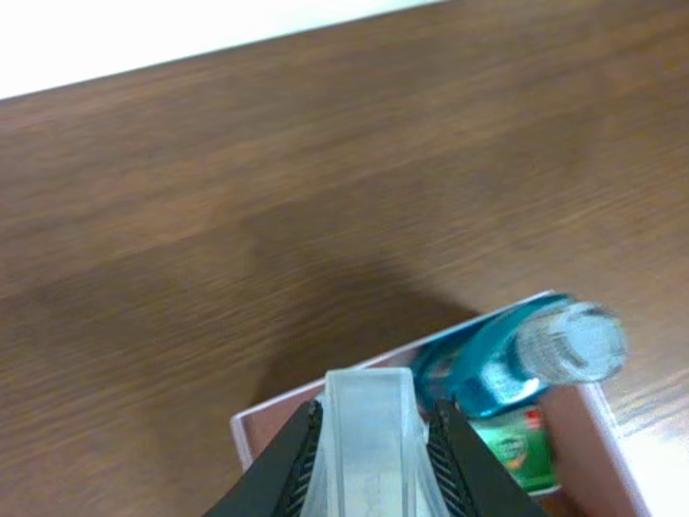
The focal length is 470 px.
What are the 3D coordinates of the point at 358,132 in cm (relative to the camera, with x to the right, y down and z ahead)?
(1.2, -10.6, 39.3)

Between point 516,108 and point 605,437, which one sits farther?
point 516,108

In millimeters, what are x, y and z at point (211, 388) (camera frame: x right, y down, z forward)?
(-89, 88, 324)

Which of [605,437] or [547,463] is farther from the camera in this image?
[547,463]

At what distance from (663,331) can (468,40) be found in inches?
12.42

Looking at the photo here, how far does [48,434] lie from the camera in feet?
1.007

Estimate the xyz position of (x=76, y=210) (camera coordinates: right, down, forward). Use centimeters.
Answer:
(-19.2, -3.5, 35.0)

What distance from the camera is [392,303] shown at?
13.92 inches

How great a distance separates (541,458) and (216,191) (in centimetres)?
30.2

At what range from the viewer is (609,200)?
1.315 ft

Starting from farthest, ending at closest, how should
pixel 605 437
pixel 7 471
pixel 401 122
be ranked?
pixel 401 122
pixel 7 471
pixel 605 437

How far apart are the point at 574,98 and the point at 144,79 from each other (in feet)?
1.260

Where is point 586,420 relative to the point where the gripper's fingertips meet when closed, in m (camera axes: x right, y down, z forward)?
(0.138, 0.063, 0.171)

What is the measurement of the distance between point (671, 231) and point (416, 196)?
9.41 inches

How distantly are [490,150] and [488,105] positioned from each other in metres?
0.046

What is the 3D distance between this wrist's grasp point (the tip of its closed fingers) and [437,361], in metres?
0.192

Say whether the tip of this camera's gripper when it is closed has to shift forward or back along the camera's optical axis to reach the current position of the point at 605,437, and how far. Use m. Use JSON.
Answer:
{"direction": "forward", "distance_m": 0.160}

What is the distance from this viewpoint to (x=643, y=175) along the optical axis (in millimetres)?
413

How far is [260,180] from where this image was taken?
14.62 inches

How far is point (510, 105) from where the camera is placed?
41.8cm

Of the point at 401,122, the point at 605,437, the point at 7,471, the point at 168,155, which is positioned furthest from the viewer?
the point at 401,122

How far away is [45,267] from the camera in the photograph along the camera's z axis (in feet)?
1.104

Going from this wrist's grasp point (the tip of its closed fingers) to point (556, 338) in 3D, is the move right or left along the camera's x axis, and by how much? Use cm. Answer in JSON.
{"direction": "right", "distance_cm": 7.6}

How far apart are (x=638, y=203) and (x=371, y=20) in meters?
0.298

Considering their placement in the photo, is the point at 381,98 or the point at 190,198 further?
the point at 381,98

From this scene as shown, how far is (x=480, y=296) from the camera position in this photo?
1.189ft

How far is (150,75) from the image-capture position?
15.30 inches
